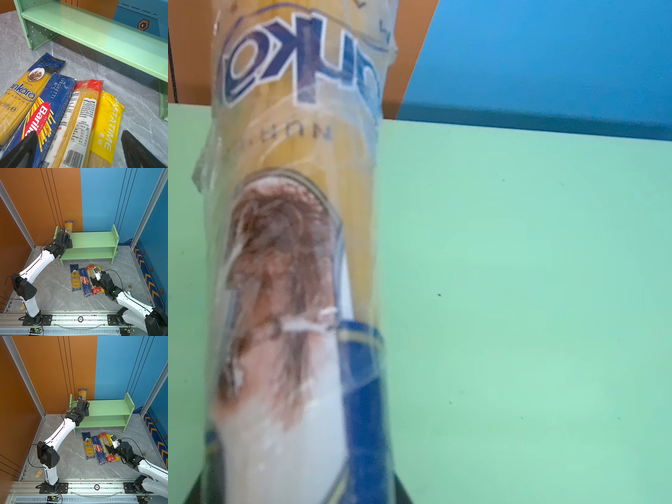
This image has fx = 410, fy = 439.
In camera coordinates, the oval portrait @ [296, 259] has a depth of 7 cm.
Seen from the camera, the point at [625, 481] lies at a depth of 16 cm.
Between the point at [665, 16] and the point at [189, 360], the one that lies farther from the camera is the point at [665, 16].
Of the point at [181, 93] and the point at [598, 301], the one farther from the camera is the point at [181, 93].
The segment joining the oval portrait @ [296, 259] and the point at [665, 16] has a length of 41 cm.
